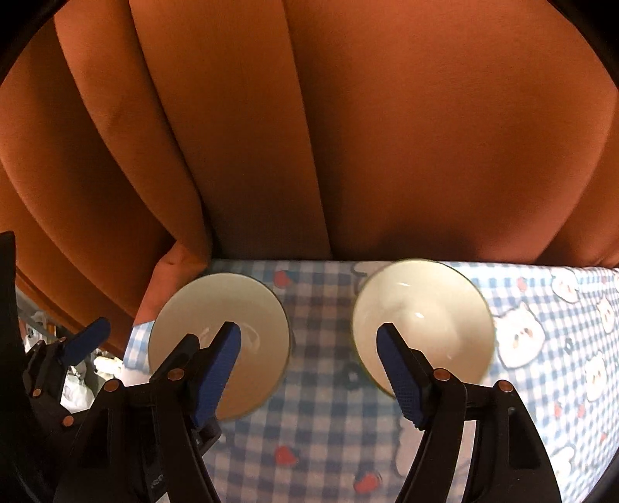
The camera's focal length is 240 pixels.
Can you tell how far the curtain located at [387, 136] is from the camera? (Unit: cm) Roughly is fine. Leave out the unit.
15

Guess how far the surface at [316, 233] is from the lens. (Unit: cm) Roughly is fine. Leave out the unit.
25

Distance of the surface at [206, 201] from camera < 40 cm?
Yes.

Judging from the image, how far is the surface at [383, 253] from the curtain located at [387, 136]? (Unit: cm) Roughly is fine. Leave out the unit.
15

